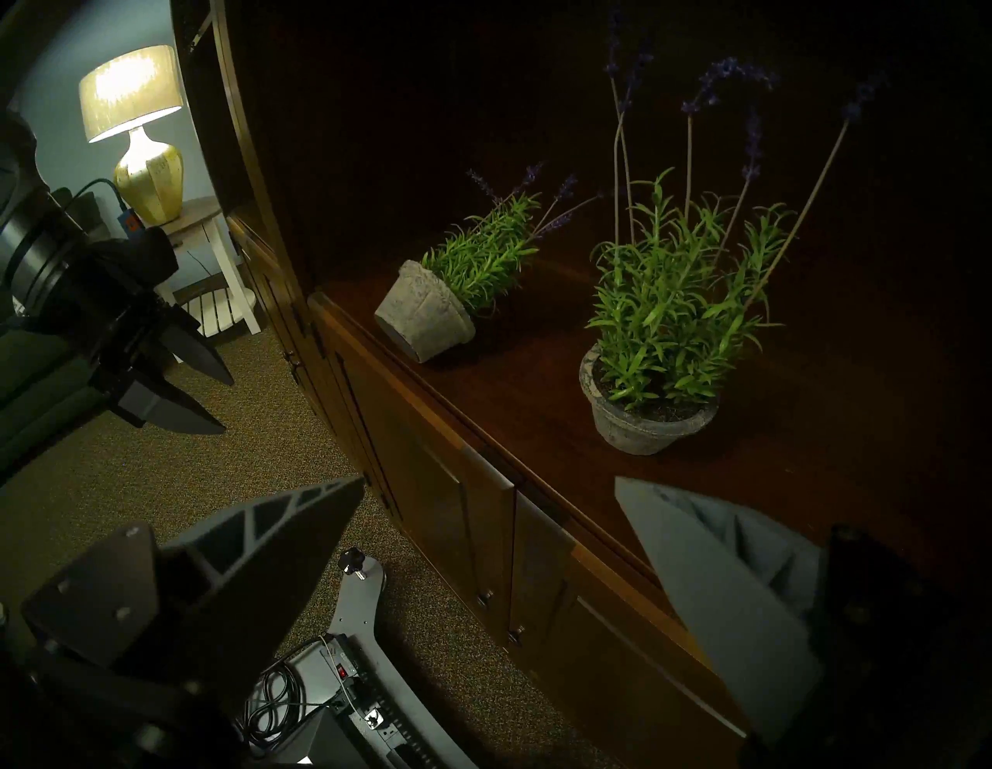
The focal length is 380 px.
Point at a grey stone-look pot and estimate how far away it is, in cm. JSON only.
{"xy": [421, 316], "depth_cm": 33.5}
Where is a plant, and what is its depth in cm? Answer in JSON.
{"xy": [480, 260], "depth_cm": 34.9}
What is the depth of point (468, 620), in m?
0.87
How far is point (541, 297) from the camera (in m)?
0.48
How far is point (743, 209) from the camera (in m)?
0.33
